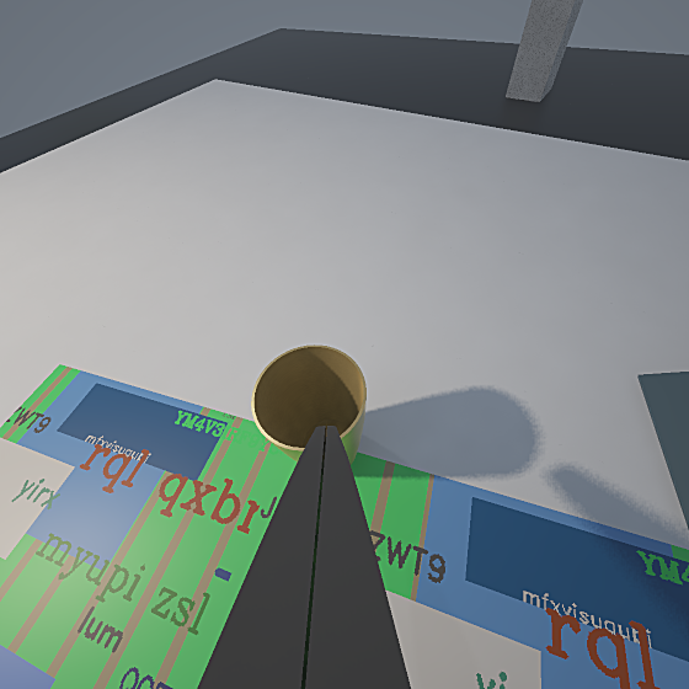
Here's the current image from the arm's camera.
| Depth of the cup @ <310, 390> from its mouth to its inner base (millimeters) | 83 |
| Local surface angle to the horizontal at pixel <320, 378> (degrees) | 85 |
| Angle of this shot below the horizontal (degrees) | 55 |
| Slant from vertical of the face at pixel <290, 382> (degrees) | 5 |
